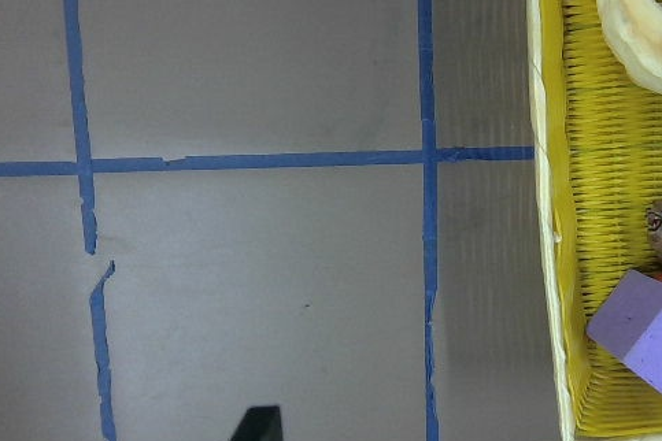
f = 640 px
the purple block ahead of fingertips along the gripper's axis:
24.5 cm.
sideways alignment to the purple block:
Right: 12.9 cm.
